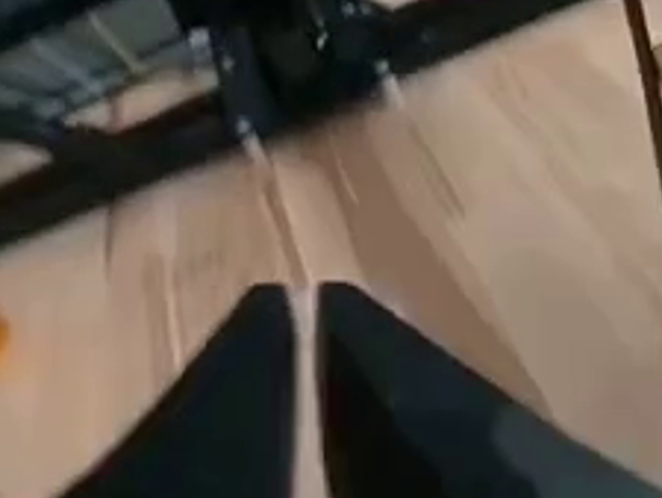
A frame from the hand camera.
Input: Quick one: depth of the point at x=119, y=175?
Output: As far as I can tell, the point at x=119, y=175 is 0.690 metres from the camera.
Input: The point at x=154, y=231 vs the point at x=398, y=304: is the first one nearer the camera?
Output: No.
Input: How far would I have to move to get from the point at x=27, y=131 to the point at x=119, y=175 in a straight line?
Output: The direct distance between the point at x=27, y=131 and the point at x=119, y=175 works out to 0.073 metres.
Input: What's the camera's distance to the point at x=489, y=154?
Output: From the viewpoint of this photo, the point at x=489, y=154 is 0.587 metres away.
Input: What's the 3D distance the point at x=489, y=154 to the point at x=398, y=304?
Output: The real-world distance between the point at x=489, y=154 and the point at x=398, y=304 is approximately 0.125 metres.
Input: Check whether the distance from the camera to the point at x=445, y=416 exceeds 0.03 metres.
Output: Yes.
